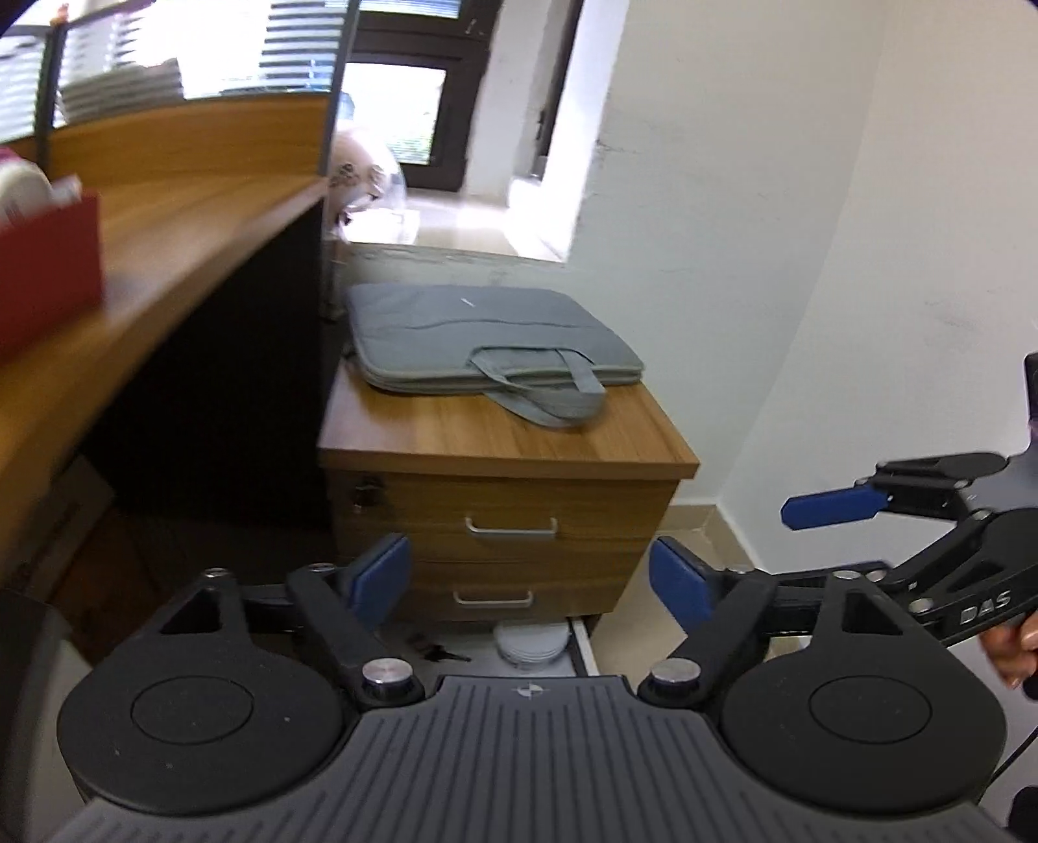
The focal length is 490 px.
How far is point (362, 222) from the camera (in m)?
0.758
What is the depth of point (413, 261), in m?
0.751
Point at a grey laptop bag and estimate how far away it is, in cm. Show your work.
Position in the image: (524, 346)
Edges: (349, 313), (639, 379)
Apparent span = sqrt((639 - 349)^2 + (379 - 313)^2) = 297 px
Real span ≈ 39.2 cm
Depth = focal length * real span / apparent span = 490 * 39.2 / 297 = 64.7 cm
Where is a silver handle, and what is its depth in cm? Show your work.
Position in the image: (527, 601)
Edges: (454, 600), (534, 599)
Apparent span = sqrt((534 - 454)^2 + (600 - 599)^2) = 80 px
Real span ≈ 10.2 cm
Depth = focal length * real span / apparent span = 490 * 10.2 / 80 = 62.5 cm
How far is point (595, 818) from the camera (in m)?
0.041
